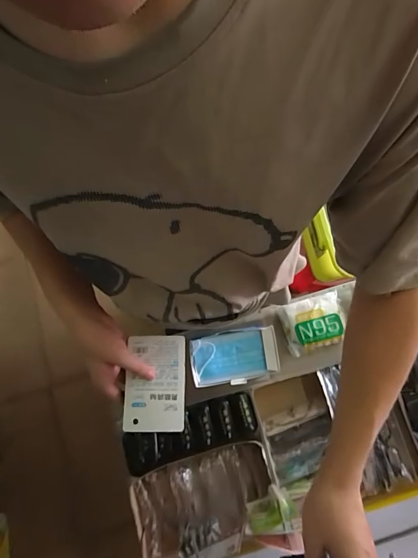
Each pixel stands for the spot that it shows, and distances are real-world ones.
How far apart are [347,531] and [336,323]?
46.6 cm

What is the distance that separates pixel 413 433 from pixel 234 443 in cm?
40.3

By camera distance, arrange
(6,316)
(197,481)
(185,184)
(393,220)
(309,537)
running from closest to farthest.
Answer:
(185,184)
(393,220)
(309,537)
(197,481)
(6,316)

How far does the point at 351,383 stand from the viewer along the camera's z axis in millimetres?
420

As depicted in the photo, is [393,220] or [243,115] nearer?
[243,115]

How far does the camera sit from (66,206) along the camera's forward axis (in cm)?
28.7

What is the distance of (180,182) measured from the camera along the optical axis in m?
0.267

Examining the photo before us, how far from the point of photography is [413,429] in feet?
2.616

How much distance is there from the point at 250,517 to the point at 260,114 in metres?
0.648

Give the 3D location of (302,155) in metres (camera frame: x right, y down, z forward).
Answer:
(0.067, -0.088, 0.256)

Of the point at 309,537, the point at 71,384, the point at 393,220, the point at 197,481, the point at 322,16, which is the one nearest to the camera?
the point at 322,16

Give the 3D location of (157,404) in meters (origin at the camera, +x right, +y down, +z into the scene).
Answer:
(-0.074, 0.180, 0.512)

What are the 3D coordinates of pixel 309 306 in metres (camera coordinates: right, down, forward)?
(0.228, 0.062, 0.816)

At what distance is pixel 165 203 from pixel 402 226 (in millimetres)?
213

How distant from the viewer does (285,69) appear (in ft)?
0.693

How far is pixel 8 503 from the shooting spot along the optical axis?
5.006ft

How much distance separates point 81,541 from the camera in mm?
1342

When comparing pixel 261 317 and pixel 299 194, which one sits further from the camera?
pixel 261 317

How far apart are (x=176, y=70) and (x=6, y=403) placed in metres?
1.842

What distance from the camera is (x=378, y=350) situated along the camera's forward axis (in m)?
0.399

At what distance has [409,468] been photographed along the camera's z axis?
765 mm

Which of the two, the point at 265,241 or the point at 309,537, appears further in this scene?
the point at 309,537

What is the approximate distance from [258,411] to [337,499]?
1.296 ft
